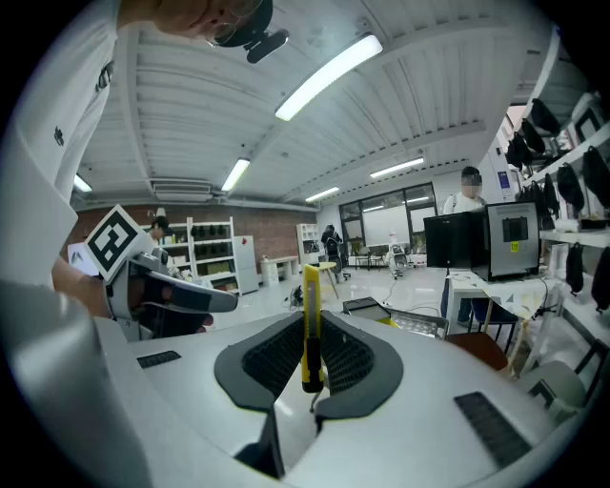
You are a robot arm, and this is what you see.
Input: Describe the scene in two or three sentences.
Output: A gripper in the foreground holds a yellow and black utility knife upright between its dark, curved fingers. Behind it is a bright workshop or lab with a white ribbed ceiling, long lights, shelves, desks and chairs. Several people are around the room, including one close to the camera at the top left.
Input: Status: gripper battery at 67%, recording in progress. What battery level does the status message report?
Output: 67%
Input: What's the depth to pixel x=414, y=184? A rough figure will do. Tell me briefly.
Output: The depth of pixel x=414, y=184 is 3.7 metres.
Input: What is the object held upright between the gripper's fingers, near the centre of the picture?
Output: A yellow utility knife
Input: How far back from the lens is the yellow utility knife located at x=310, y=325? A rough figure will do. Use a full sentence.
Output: Seen from the camera, the yellow utility knife located at x=310, y=325 lies at a depth of 0.1 metres.
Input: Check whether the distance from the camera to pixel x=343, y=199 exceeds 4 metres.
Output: Yes
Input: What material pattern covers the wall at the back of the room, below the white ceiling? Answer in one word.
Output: Brick
